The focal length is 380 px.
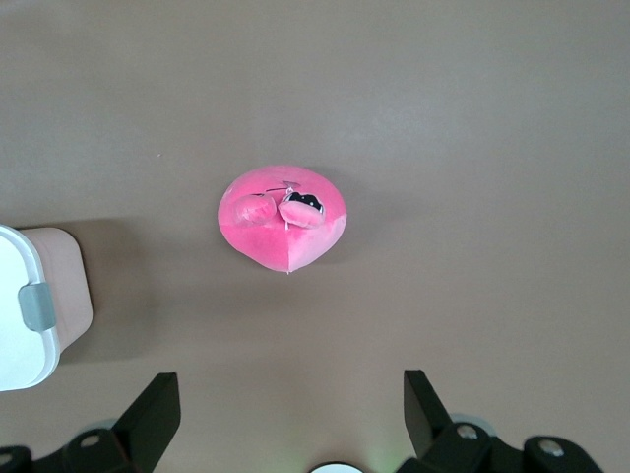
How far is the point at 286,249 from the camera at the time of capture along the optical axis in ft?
1.674

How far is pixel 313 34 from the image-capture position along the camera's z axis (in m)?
0.588

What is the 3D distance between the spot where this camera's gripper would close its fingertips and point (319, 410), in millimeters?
598

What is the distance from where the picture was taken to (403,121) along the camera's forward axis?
60.9cm

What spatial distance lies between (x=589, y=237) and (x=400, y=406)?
0.440 meters

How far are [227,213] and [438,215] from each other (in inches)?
13.49

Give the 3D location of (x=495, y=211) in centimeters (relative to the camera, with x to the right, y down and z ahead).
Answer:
(29.7, -4.5, 63.1)

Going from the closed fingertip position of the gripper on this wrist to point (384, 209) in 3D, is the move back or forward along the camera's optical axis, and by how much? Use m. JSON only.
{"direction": "forward", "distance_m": 0.471}

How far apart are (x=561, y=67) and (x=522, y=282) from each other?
349mm

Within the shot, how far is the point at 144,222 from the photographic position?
0.646m

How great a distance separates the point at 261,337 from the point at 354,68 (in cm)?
47.8

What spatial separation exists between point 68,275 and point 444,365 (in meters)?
0.650

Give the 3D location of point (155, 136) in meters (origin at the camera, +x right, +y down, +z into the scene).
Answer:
(-0.266, -0.166, 0.620)

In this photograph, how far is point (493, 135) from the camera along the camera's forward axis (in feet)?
2.001

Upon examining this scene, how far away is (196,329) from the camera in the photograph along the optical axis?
679mm

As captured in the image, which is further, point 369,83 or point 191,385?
point 191,385

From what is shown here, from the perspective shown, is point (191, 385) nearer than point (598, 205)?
No

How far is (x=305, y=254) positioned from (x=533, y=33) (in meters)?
0.488

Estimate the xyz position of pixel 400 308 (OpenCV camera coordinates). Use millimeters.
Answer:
(144, 123, 664)

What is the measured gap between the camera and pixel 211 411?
70.8 cm

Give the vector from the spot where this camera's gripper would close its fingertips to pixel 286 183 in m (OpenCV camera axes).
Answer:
(-0.030, -0.132, 0.347)

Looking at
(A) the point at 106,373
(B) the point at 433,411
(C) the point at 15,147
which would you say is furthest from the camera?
(A) the point at 106,373

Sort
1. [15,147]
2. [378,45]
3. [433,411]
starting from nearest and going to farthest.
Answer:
[433,411] → [378,45] → [15,147]

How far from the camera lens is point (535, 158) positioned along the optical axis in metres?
0.615

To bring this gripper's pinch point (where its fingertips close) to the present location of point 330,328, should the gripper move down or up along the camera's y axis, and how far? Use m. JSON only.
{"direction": "down", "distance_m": 0.100}

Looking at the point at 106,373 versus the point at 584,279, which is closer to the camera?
the point at 584,279

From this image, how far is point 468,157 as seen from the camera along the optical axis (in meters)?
0.617
